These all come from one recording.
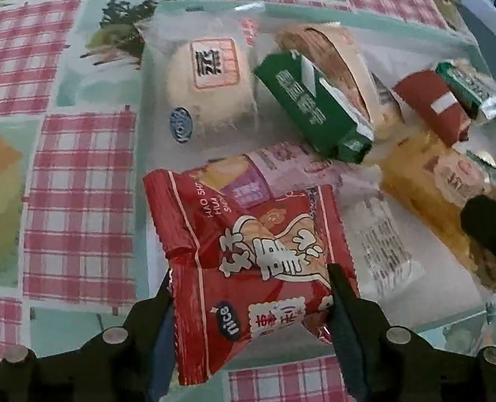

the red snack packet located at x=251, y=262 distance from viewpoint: 10.0 cm
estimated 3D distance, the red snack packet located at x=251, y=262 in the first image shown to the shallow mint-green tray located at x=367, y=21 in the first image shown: 23.0 cm
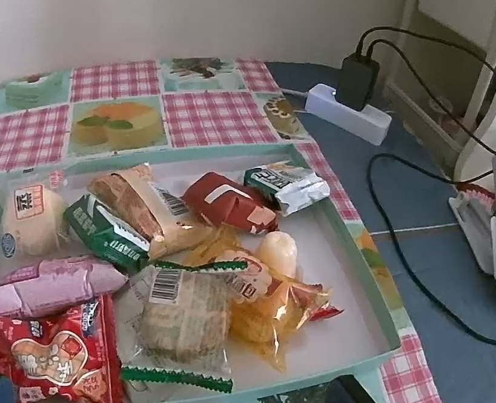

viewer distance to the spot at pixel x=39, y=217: 24.5 cm
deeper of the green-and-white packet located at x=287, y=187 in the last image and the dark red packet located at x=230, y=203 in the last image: the green-and-white packet
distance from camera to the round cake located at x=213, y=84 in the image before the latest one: 16.8 cm
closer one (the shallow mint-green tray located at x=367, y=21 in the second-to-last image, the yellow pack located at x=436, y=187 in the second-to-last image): the yellow pack
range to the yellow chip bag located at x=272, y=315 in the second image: 21.7 cm
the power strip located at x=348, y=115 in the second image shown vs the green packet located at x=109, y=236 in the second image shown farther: the power strip
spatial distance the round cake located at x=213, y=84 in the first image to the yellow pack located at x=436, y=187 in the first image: 13.9 cm
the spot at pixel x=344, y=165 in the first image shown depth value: 16.8 cm
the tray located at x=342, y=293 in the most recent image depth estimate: 28.3 cm
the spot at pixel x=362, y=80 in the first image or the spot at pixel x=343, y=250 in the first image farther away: the spot at pixel x=362, y=80 in the first image
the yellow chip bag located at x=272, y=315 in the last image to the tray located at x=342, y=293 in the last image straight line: 9.0 cm
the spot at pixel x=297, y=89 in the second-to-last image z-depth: 16.9 cm
